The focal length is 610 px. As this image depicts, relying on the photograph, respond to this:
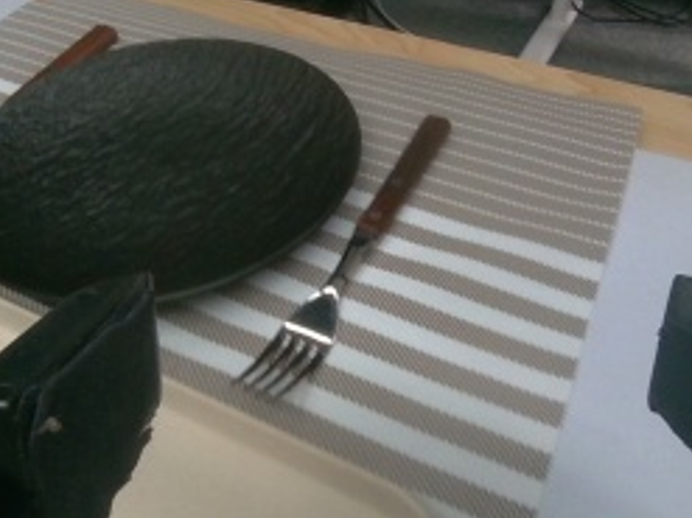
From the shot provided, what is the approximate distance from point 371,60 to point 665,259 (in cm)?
23.4

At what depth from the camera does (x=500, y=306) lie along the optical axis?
271mm

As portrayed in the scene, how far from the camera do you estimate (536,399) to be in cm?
24.1

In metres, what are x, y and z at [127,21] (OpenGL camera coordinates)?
(-0.163, 0.177, -0.456)

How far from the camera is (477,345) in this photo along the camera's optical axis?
258 mm

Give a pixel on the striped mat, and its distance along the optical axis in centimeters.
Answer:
(514, 245), 29.4 centimeters

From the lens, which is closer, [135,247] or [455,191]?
[135,247]

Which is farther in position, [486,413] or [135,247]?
[135,247]

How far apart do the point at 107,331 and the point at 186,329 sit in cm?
19.8

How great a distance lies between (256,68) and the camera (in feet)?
1.210

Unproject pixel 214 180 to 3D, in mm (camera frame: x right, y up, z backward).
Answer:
(-68, 41, -317)

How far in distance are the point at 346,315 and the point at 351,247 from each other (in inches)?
1.44

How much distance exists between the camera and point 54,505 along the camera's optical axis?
0.211ft

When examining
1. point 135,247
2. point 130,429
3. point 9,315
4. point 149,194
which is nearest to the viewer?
point 130,429

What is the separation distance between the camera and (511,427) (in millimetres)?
233

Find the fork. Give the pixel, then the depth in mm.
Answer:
(329, 298), 275 mm

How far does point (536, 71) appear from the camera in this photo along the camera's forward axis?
0.432 metres

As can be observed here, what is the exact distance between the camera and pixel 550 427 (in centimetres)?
23.2

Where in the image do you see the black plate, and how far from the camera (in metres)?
[149, 155], 0.333 metres
